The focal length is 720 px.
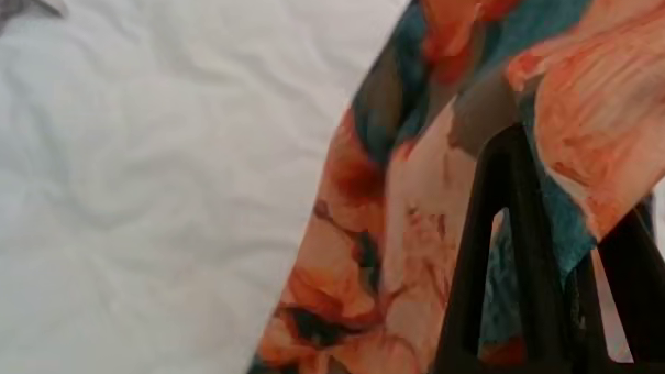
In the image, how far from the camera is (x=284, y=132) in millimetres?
656

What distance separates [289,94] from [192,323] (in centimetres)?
23.2

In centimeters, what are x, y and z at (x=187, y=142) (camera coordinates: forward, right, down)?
(64.2, -11.9, -3.9)

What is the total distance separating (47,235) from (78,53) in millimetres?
181

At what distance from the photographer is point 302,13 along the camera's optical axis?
0.727 meters

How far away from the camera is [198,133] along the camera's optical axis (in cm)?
64.7

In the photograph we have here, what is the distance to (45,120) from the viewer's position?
25.29 inches

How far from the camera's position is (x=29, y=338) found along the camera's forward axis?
545 mm

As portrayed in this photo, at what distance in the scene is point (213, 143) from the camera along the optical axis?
25.32 inches

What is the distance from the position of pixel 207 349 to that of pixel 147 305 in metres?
0.057

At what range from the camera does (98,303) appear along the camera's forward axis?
56.2cm

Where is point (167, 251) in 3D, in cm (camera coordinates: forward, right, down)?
(59.0, -12.4, 5.0)

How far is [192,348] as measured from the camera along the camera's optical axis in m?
0.545

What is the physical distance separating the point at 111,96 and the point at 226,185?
5.18 inches

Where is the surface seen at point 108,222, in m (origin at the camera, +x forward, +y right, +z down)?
(0.599, -0.170, 0.027)

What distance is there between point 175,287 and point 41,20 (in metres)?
0.293

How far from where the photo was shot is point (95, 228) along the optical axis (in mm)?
595

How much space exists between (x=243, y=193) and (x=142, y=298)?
117mm
